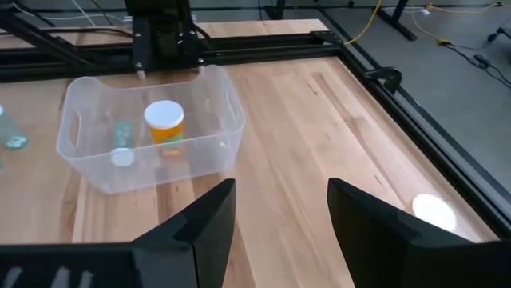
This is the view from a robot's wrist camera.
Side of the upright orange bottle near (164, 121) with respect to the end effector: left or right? Aligning the TCP with the upright orange bottle near (164, 121) requires a shift to the left.
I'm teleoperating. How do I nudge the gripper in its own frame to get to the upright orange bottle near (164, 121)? Using the gripper's own axes, the move from the fingertips to the upright orange bottle near (164, 121) is 4.9 inches to the left, 1.0 inches down and 7.6 inches forward.
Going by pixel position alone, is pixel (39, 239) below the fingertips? Yes.
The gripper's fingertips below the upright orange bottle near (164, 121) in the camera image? Yes.
